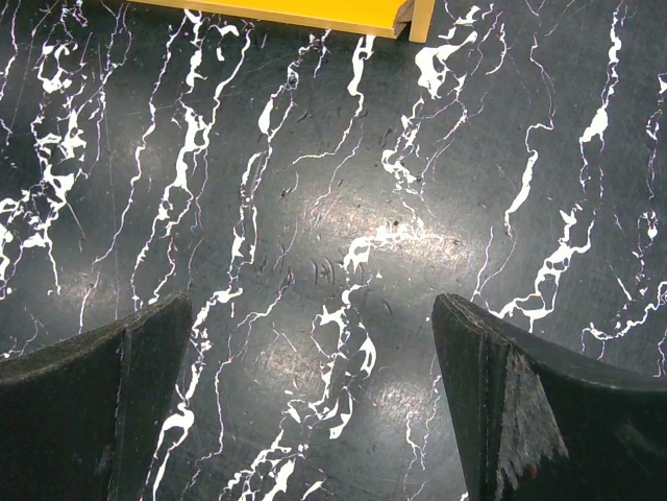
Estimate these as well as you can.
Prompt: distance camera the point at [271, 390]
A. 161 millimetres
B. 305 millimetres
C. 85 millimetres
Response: B. 305 millimetres

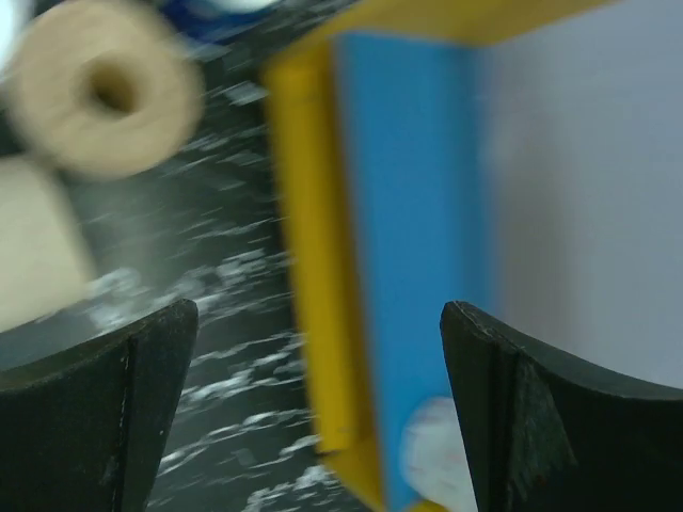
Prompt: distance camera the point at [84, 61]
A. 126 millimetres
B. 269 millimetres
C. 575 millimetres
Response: B. 269 millimetres

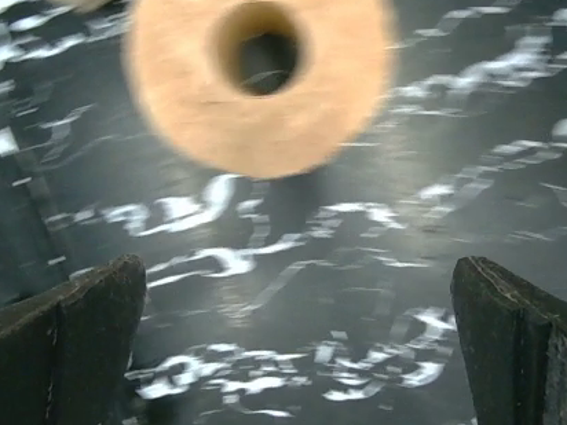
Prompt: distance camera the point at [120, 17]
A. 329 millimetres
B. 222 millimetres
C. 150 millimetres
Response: A. 329 millimetres

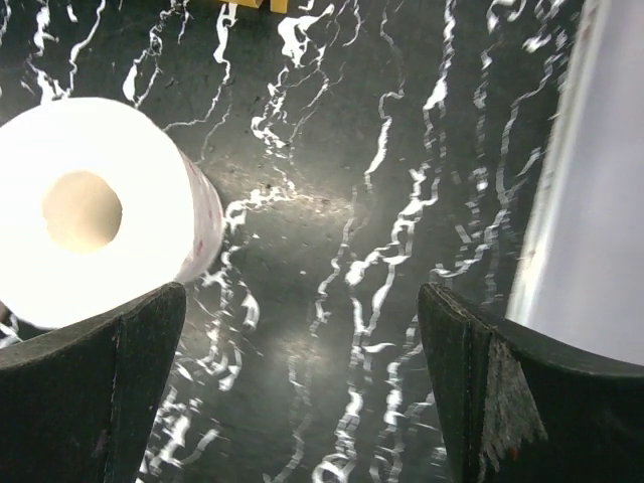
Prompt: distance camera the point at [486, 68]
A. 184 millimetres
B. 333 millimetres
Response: B. 333 millimetres

